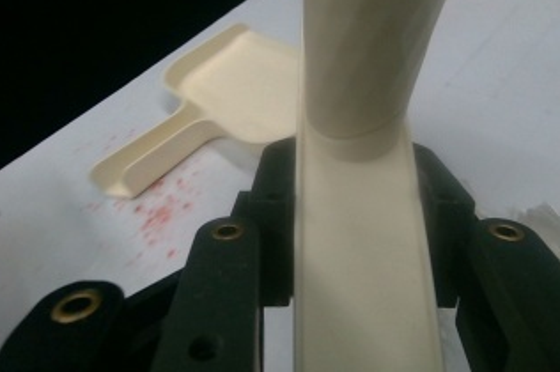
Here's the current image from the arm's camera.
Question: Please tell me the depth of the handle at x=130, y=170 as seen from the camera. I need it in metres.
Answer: About 0.244 metres

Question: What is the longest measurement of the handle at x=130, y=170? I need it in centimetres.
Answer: About 8.6 centimetres

